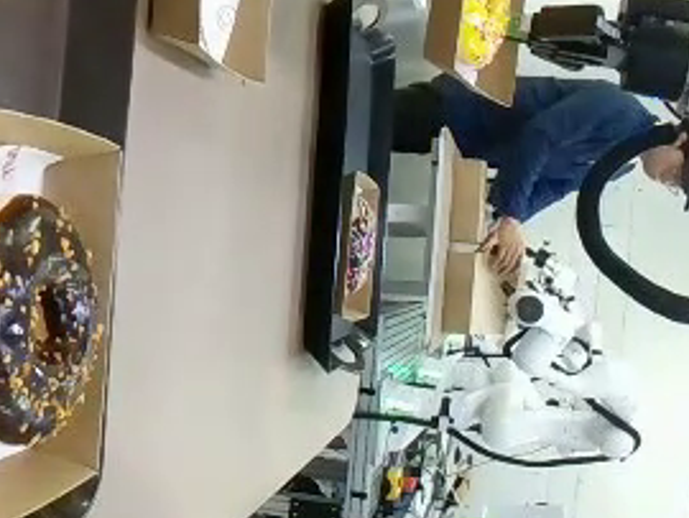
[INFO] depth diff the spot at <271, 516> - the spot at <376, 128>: 152.5 cm.
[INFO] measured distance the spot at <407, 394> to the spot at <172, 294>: 230.7 cm.
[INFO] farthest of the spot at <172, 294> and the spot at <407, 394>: The spot at <407, 394>.
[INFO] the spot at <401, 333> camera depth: 278.6 cm.
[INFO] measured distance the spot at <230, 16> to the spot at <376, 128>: 49.9 cm.
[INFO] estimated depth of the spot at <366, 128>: 101.4 cm.
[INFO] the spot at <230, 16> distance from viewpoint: 60.4 cm.
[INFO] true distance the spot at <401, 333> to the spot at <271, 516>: 66.9 cm.
